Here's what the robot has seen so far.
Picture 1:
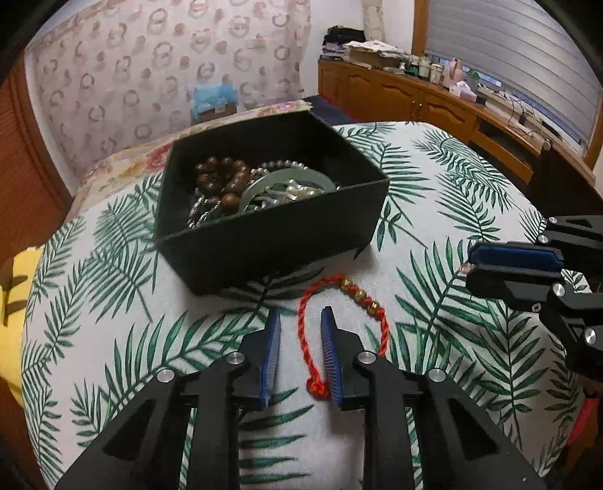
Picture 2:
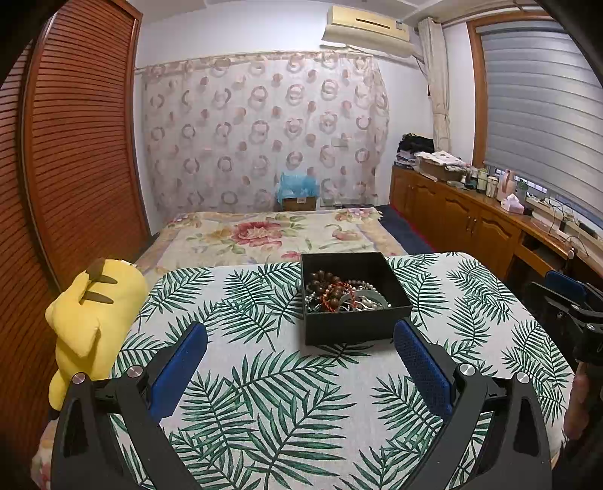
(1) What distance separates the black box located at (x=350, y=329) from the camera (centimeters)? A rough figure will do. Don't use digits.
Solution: twenty-six centimetres
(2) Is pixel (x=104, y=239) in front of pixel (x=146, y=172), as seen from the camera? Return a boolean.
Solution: true
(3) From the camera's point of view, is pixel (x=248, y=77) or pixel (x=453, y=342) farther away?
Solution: pixel (x=248, y=77)
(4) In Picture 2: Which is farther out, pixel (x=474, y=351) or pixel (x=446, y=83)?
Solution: pixel (x=446, y=83)
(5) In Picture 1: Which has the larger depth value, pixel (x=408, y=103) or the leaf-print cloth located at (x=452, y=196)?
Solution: pixel (x=408, y=103)
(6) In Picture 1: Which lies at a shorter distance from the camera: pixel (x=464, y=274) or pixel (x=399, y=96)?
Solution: pixel (x=464, y=274)
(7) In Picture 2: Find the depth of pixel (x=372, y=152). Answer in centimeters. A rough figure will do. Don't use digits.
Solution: two hundred centimetres
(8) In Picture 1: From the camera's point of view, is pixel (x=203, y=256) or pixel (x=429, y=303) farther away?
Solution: pixel (x=429, y=303)
